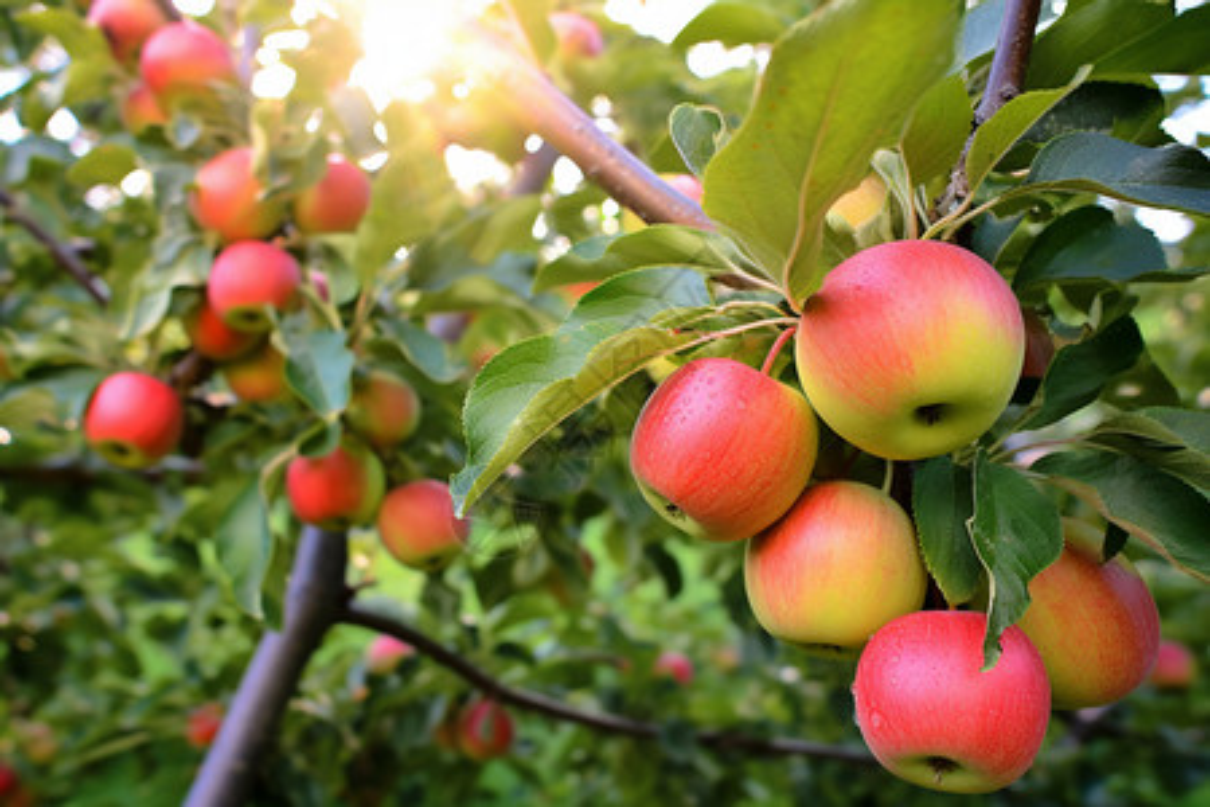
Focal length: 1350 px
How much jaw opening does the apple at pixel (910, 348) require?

Around 7.1 centimetres

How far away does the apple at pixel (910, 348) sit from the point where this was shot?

Around 40.8 centimetres

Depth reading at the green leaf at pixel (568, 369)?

Around 43.6 centimetres

